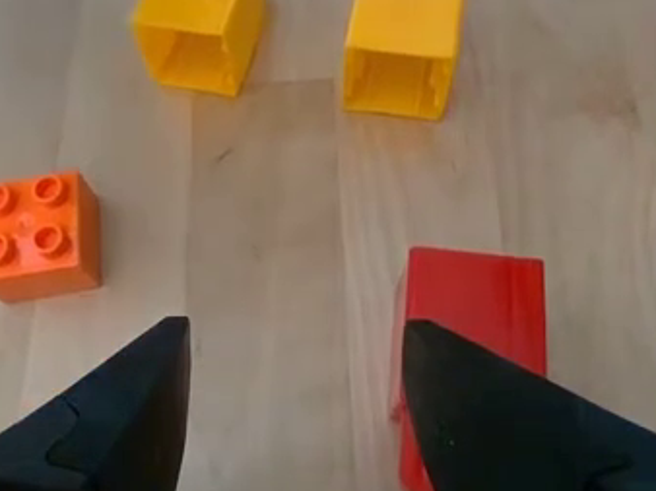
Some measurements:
[request] How far does the camera sit from the orange block at x=35, y=239?
A: 40 millimeters B: 84 millimeters C: 19 millimeters D: 178 millimeters
[reply] D: 178 millimeters
[request] What forward distance along the gripper's pointing direction separates the fingertips from the red block at x=478, y=299?
A: 37 millimeters B: 64 millimeters
[reply] A: 37 millimeters
[request] Lateral offset direction of the red block at x=478, y=299 relative to the TCP: left or right?
A: right B: left
[reply] A: right
[request] How far across, left or right, is the orange block at x=35, y=239 from the jaws?
A: right 68 millimeters B: left 68 millimeters
[reply] B: left 68 millimeters
